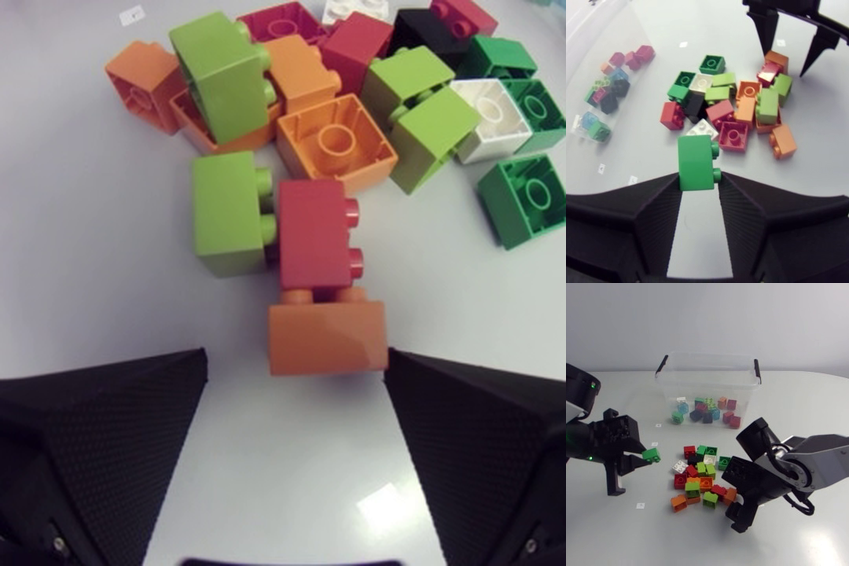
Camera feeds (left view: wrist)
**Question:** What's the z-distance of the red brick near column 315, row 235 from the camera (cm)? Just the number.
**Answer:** 9.8

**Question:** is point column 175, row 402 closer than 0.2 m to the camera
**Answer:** Yes

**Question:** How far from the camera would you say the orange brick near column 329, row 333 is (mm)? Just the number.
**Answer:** 93

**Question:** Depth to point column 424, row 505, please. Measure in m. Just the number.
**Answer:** 0.111

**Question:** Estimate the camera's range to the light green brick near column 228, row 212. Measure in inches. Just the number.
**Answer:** 3.9

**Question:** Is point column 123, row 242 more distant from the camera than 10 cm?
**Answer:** Yes

